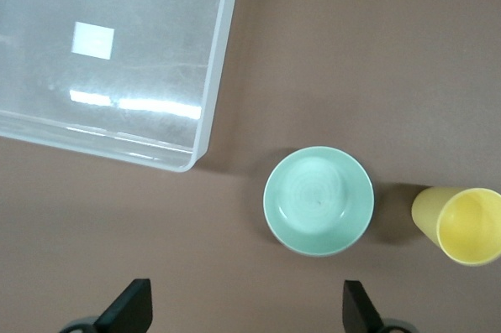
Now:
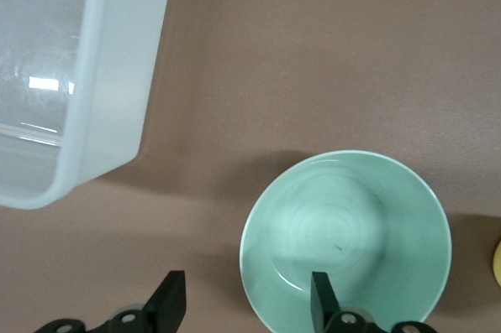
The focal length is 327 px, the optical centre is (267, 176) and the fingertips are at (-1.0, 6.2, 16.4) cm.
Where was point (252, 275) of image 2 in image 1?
[271, 216]
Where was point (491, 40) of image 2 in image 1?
[403, 82]
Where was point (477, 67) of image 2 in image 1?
[396, 97]
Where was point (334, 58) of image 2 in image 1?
[314, 96]
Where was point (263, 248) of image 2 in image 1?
[276, 202]
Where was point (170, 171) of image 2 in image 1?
[223, 160]
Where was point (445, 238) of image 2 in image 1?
[371, 193]
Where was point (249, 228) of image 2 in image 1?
[267, 190]
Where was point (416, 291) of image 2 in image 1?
[358, 223]
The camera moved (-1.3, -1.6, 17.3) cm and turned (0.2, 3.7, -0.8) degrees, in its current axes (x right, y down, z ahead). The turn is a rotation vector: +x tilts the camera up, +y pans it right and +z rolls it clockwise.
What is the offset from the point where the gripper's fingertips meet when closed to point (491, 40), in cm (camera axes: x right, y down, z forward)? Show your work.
In image 1: (403, 82)
Lens distortion: small
Corrected for the turn = (403, 82) rotated by (-0.2, -3.7, 0.8) degrees = (380, 87)
Disparity in x = 380 - 491 = -111 px
Pixels from centre = 380 - 267 = 113 px
Depth = (focal length × move right - pixels from centre × move ahead) / disparity = (327 × (-1.3) - 113 × 17.3) / (-111) = (-425.1 - 1954.9) / (-111) = -2380 / (-111) = 21.4 cm
Right of the camera ≈ 14.8 cm
Down from the camera ≈ -9.0 cm
From the fingertips = (right, down, depth) - fingertips = (14.8, -9.0, 21.4) - (-1.0, 6.2, 16.4) = (15.8, -15.2, 5.0) cm
Between the fingers? no
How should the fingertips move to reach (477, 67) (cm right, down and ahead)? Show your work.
In image 1: (396, 97)
Lens distortion: small
Corrected for the turn = (396, 97) rotated by (-0.2, -3.7, 0.8) degrees = (373, 102)
Disparity in x = 373 - 477 = -104 px
Pixels from centre = 373 - 267 = 106 px
Depth = (focal length × move right - pixels from centre × move ahead) / disparity = (327 × (-1.3) - 106 × 17.3) / (-104) = (-425.1 - 1833.8) / (-104) = -2258.9 / (-104) = 21.7 cm
Right of the camera ≈ 14.1 cm
Down from the camera ≈ -7.3 cm
From the fingertips = (right, down, depth) - fingertips = (14.1, -7.3, 21.7) - (-1.0, 6.2, 16.4) = (15.1, -13.5, 5.3) cm
Between the fingers? no
